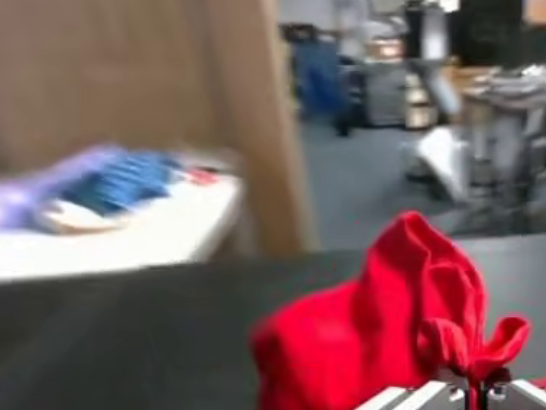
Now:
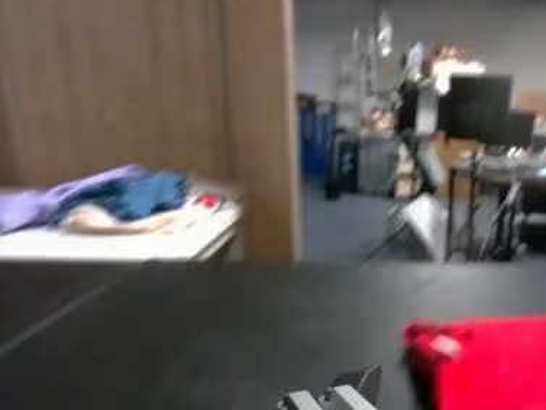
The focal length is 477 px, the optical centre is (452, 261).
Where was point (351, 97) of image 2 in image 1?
[353, 23]
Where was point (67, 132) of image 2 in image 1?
[47, 108]
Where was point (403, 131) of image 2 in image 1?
[411, 59]
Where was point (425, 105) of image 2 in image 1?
[431, 27]
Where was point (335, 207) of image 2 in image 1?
[347, 145]
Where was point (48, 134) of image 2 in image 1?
[27, 111]
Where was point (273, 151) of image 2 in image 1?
[265, 112]
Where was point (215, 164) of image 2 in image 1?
[208, 127]
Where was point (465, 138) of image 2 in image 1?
[478, 63]
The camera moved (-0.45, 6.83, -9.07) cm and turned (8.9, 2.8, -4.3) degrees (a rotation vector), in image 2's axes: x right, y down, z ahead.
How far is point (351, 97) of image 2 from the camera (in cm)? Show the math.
Match in image 1: (353, 23)
Lens distortion: small
With the camera's turn undone = (353, 23) rotated by (-8.9, -2.8, 4.3) degrees = (350, 101)
Disparity in y = 101 − 97 = 4 px, too small to triangulate
Estimated depth ≈ 744.0 cm
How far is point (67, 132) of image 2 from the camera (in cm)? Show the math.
Match in image 1: (47, 108)
Lens distortion: small
With the camera's turn undone = (47, 108) rotated by (-8.9, -2.8, 4.3) degrees = (34, 151)
Disparity in x = 34 − 67 = -33 px
Pixels from centre = 34 − 452 = -418 px
Depth = (focal length × move right − pixels from centre × move ahead) / disparity = (477 × (-0.45) − (-418) × (-9.07)) / (-33) = (-214.65 − 3791.26) / (-33) = -4005.91 / (-33) = 121.4 cm
